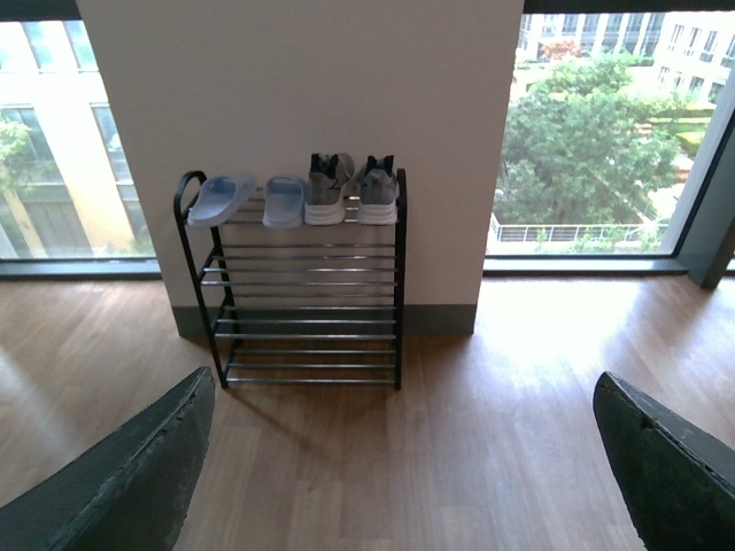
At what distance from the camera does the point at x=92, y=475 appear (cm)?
Its depth is about 6.7 centimetres.
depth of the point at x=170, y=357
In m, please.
About 1.280 metres.
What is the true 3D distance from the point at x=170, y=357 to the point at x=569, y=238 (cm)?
Around 142.2 centimetres.
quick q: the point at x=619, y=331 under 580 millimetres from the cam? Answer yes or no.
No
